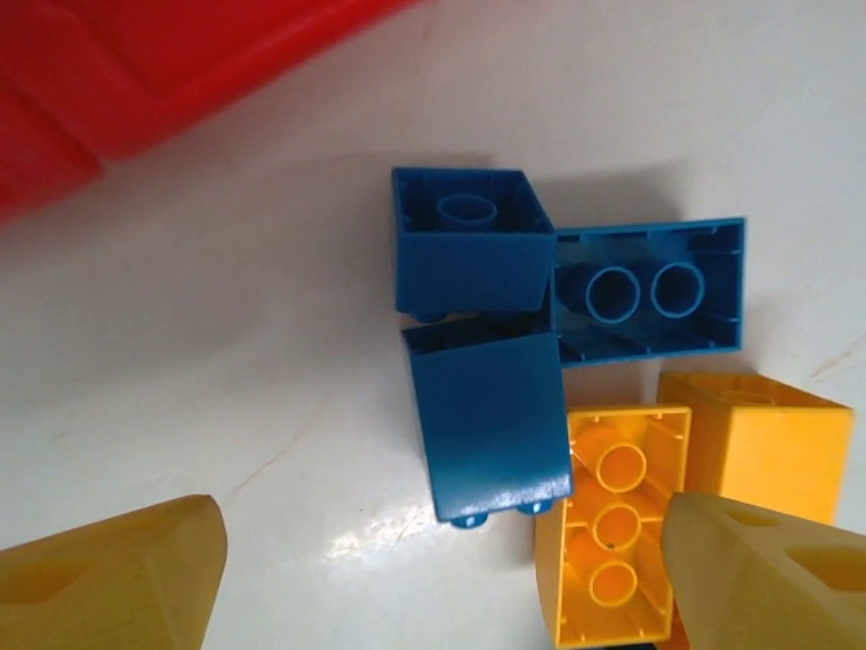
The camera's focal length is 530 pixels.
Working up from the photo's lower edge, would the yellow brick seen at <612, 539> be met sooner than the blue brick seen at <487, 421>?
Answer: Yes
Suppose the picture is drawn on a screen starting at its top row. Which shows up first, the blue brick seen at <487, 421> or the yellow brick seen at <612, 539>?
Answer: The blue brick
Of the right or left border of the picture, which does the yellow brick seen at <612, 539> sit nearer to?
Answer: Right
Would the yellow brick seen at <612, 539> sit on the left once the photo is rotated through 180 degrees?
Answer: Yes
